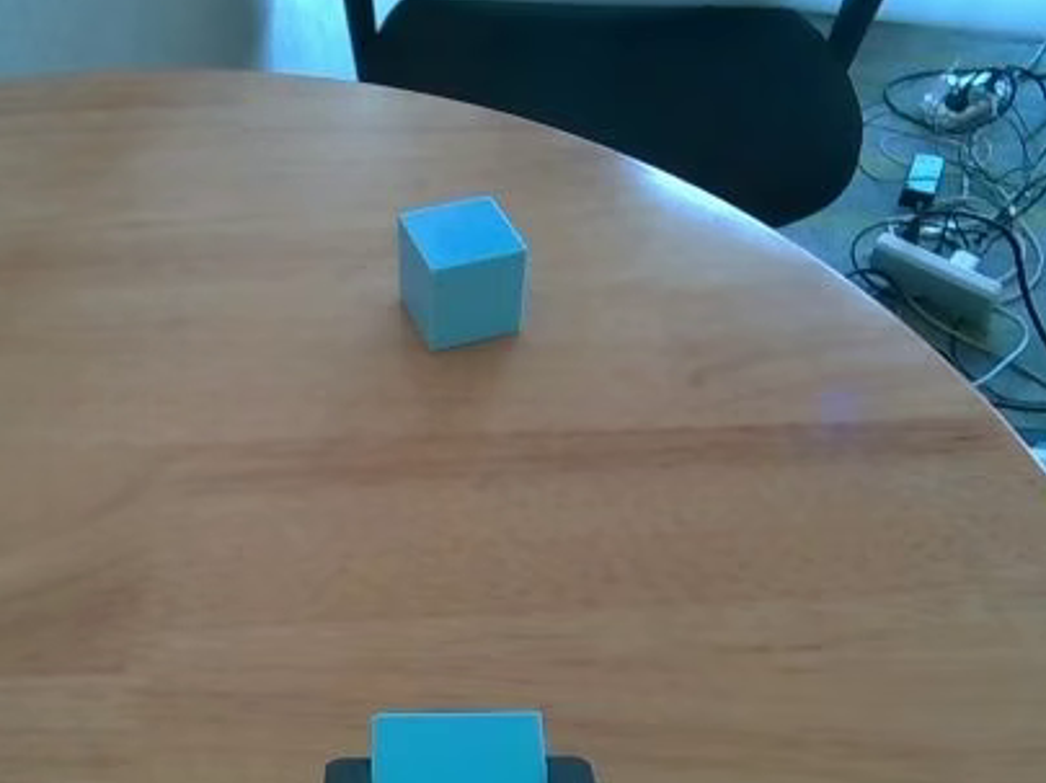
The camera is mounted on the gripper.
Q: What gripper opening do I need for the light blue block at pixel [463, 257], in centimetres? No need to be exact.
A: 4
Q: What's the distance from my viewpoint to the light blue block at pixel [463, 257], in centimetres? No need to be exact.
A: 29
Q: Work out how far the power strip at pixel [956, 290] is from the camera's viewpoint. Give it in centimetres. No need to be exact.
A: 143
